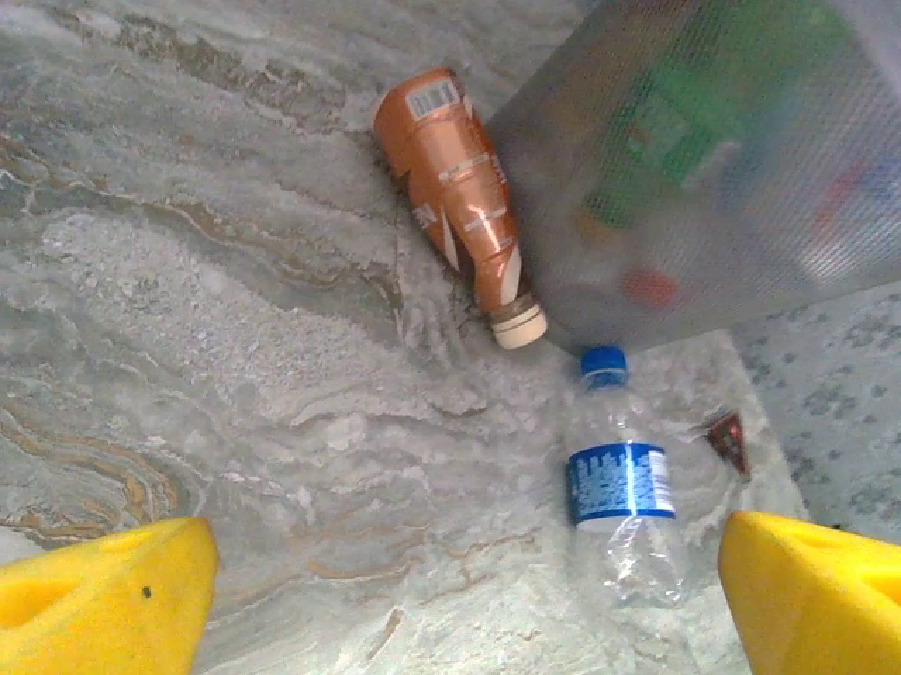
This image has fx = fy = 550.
Prompt: What distance is the bin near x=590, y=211 from the robot's fingertips? [meters]
Response: 0.259 meters

Prompt: For alignment with the orange-brown bottle, how much vertical motion in the tool frame does the gripper need? [meters]
Response: Up 0.018 meters

Prompt: How far is the orange-brown bottle displaced sideways from the gripper fingers? [meters]
Response: Left 0.004 meters

